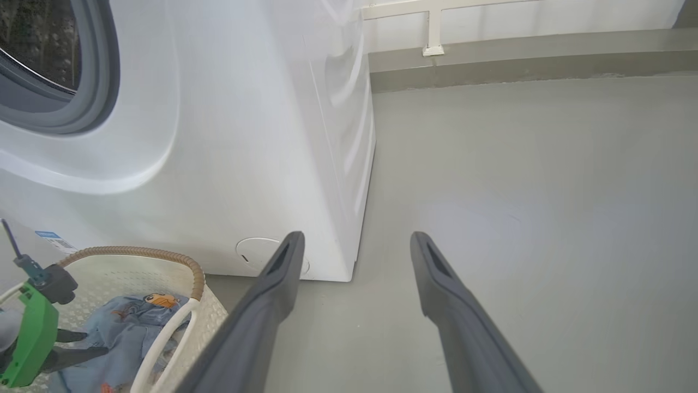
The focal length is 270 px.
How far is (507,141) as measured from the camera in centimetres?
62.9

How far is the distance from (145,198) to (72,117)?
0.365ft

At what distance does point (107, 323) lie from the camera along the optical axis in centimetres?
34.6

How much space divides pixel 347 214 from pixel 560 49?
0.96 meters

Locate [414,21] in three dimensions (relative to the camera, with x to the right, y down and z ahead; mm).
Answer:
(238, -604, 925)

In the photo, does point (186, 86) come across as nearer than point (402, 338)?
Yes

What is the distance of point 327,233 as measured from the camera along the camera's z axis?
0.32m

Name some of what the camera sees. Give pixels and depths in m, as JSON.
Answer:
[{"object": "washing machine", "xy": [245, 136], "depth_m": 0.233}, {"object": "round service cap", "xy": [257, 254], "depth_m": 0.378}, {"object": "white rail", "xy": [436, 33], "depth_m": 0.870}, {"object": "basket", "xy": [163, 254], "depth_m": 0.357}]

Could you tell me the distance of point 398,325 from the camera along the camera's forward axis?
0.36 metres

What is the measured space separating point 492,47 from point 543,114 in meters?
0.39

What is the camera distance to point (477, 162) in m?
0.59

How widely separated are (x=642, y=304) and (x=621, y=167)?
0.31 m

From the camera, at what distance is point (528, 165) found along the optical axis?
558 millimetres

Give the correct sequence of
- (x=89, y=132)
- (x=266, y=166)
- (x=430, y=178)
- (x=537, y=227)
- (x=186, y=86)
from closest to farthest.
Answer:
(x=186, y=86), (x=266, y=166), (x=89, y=132), (x=537, y=227), (x=430, y=178)

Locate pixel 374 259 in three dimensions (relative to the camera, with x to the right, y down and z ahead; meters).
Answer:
(0.047, 0.107, 0.449)

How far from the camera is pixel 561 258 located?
0.39 metres

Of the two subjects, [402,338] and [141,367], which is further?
[402,338]

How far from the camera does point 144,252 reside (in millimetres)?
369
